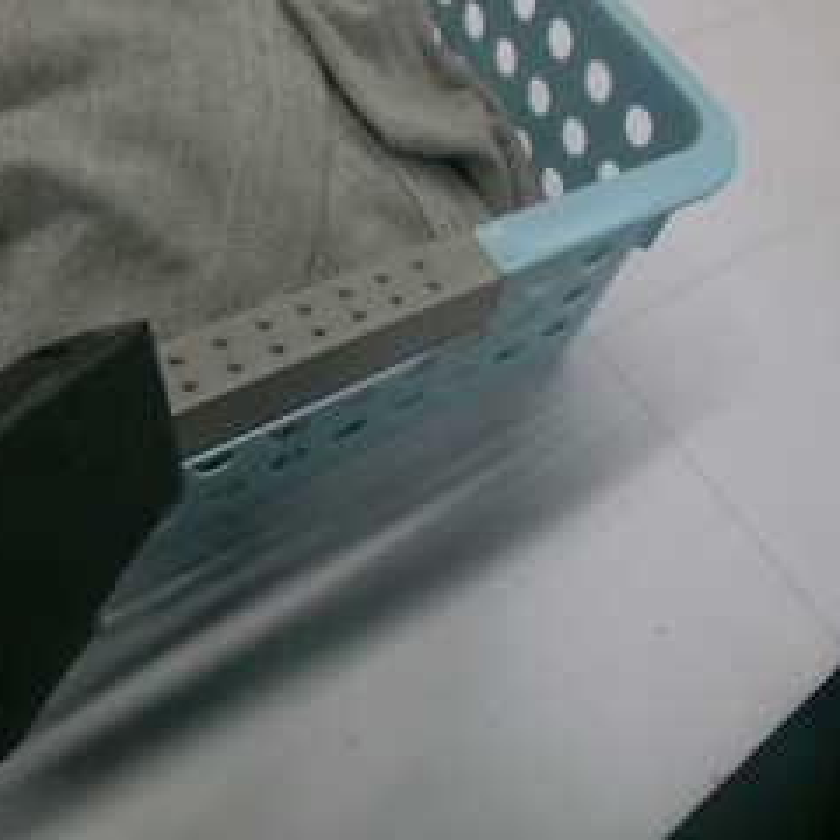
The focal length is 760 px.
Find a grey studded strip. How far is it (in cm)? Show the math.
Pixel: (330, 334)
Edges: (311, 288), (348, 386)
Apparent size = √((348 - 311)² + (386 - 288)²) = 105 px
Actual size ≈ 1.6 cm
Distance from the camera = focal length · actual size / apparent size = 760 · 1.6 / 105 = 11.6 cm
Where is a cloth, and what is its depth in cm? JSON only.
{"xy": [82, 166], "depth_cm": 14.5}
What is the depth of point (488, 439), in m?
0.199
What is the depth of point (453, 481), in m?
0.192
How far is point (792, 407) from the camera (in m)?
0.222
